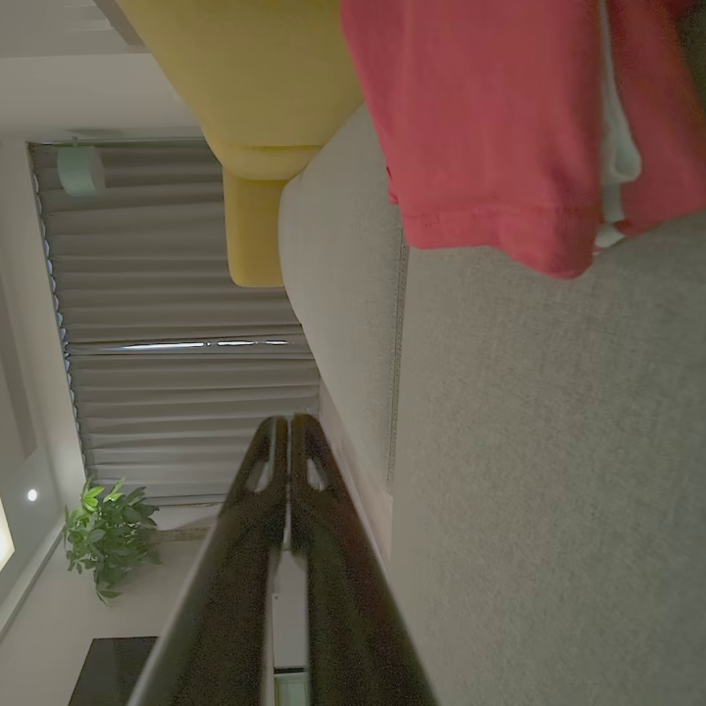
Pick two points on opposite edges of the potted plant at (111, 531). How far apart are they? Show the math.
Real size ≈ 73.4 cm
Opposite edges: (68, 565), (147, 504)
Size in pixels = sqrt((147 - 68)^2 + (565 - 504)^2) = 100 px
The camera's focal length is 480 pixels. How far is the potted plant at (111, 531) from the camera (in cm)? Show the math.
Distance = focal length * real size / size in pixels = 480 * 73.4 / 100 = 352.3 cm
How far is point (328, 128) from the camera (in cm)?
109.4
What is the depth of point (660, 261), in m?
0.136
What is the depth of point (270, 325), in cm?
378.6
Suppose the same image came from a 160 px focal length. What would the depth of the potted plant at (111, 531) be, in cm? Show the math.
Distance = focal length * real size / size in pixels = 160 * 73.4 / 100 = 117.4 cm
